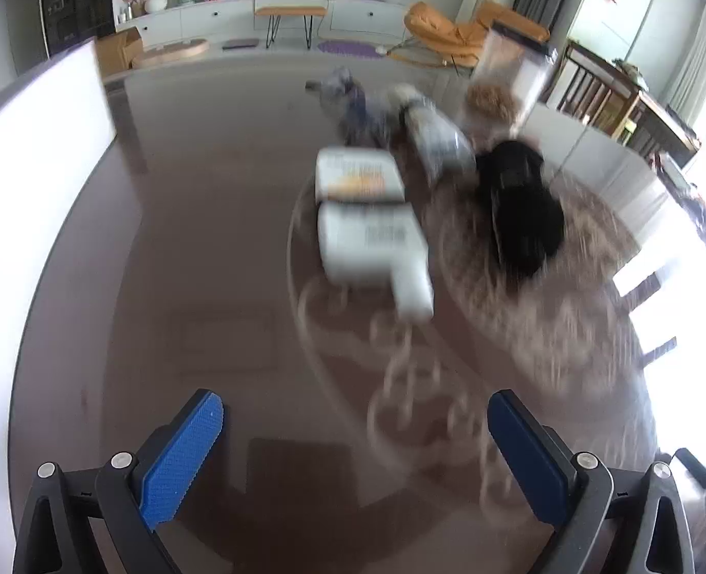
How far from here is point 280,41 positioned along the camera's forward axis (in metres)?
1.848

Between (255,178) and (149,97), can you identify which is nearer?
(255,178)

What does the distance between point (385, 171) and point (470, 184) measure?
86 millimetres

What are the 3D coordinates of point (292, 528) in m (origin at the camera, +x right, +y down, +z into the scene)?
(-0.025, 0.096, 0.099)

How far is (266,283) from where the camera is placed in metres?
0.155

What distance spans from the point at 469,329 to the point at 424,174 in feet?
0.402

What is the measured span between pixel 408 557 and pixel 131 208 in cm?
25.1

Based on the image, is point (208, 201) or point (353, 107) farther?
point (353, 107)

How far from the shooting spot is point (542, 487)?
0.062m

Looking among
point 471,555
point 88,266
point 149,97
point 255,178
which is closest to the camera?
point 471,555

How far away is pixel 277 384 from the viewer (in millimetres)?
130

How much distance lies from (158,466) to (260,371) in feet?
0.233

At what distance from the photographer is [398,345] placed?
0.149 meters

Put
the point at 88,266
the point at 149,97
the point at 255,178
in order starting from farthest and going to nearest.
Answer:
1. the point at 149,97
2. the point at 255,178
3. the point at 88,266

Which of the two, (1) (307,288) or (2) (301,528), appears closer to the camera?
(2) (301,528)

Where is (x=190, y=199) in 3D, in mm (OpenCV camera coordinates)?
(-103, -57, 179)

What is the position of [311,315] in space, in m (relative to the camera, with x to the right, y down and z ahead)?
(-0.020, 0.014, 0.149)

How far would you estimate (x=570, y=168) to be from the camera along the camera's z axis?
0.327m

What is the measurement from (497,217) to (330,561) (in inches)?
7.89

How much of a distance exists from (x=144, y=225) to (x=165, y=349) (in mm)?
87

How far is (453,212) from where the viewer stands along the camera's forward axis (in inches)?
8.08

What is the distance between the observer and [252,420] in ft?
0.392

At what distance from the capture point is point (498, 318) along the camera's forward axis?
0.169 meters
